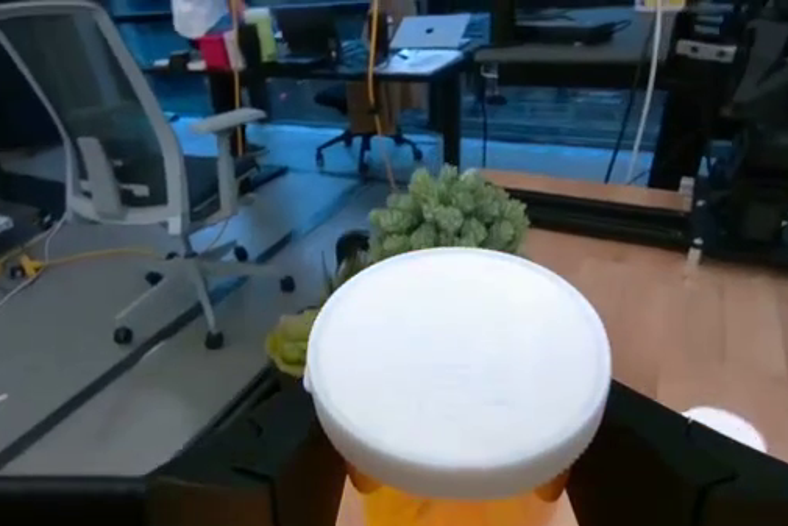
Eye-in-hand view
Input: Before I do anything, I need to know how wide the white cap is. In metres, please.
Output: It's about 0.04 m across.
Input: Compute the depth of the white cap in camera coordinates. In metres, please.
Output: The camera is 0.07 m from the white cap.
